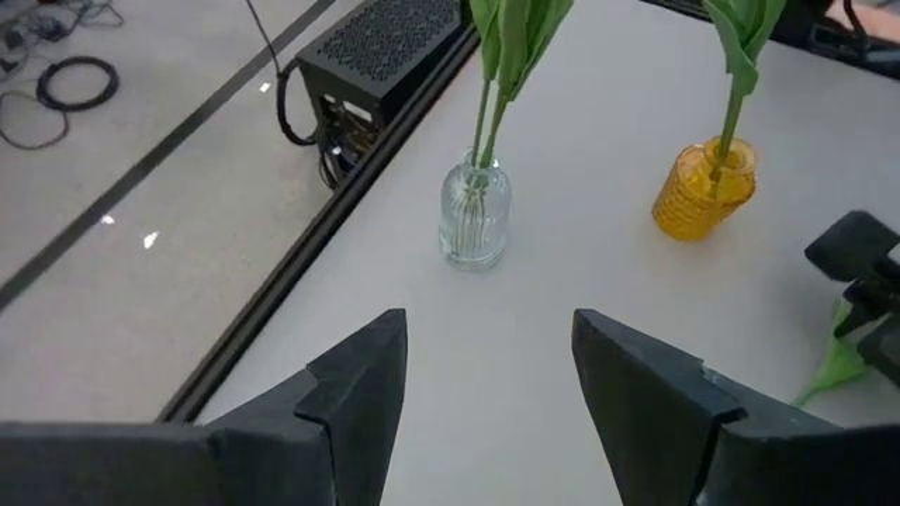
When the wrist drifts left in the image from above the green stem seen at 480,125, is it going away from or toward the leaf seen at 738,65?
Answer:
away from
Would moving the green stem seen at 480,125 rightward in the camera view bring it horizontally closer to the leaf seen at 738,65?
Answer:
yes
